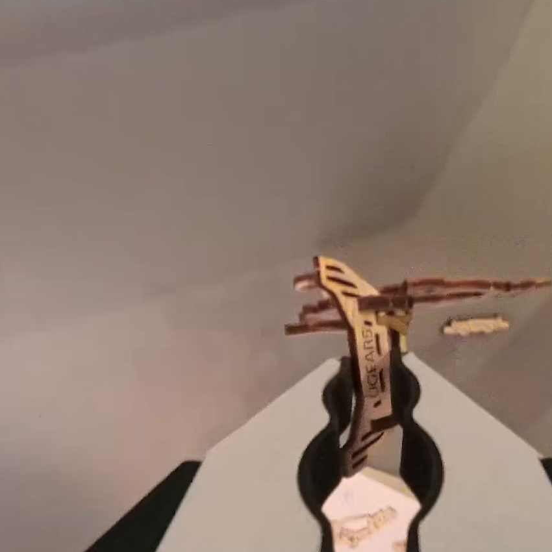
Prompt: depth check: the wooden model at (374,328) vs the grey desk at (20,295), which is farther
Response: The grey desk

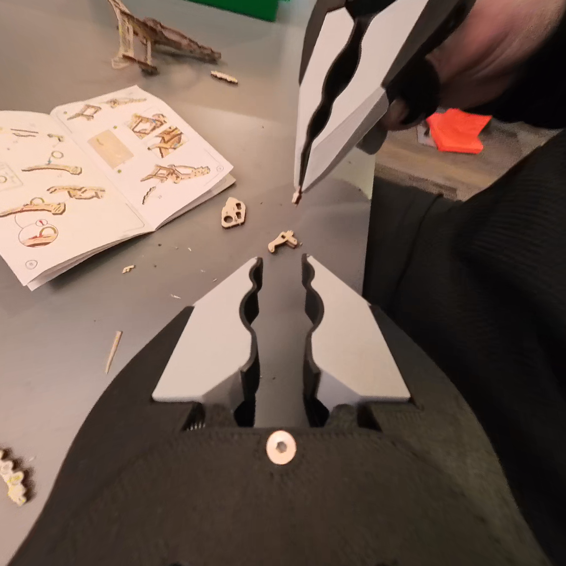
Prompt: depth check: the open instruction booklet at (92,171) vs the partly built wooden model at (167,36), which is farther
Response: The partly built wooden model

